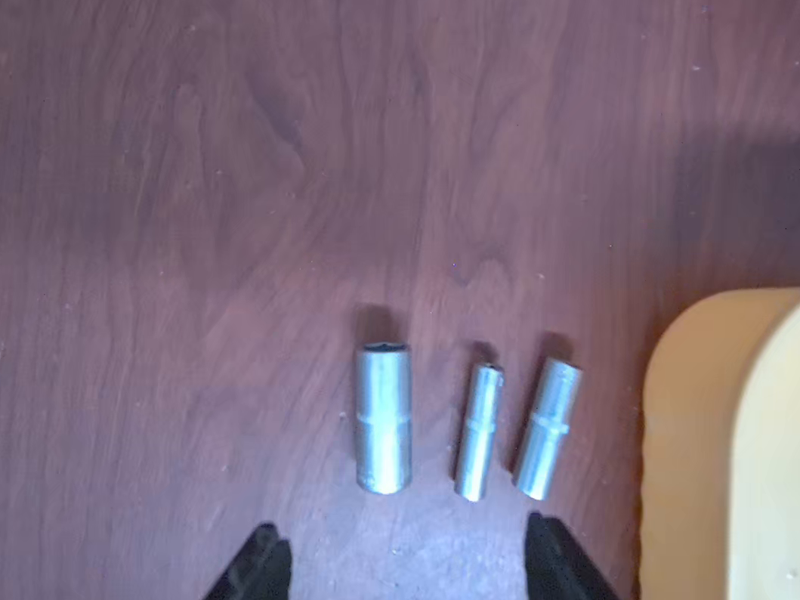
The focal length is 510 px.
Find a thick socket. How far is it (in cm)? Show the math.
Location: (386, 391)
Edges: (383, 343), (383, 493)
Size in pixels = 493 - 343 = 150 px
Physical size ≈ 4.9 cm
Distance from the camera = focal length · physical size / size in pixels = 510 · 4.9 / 150 = 16.7 cm
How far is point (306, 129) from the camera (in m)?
0.189
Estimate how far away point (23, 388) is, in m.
0.176
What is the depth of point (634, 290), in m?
0.207
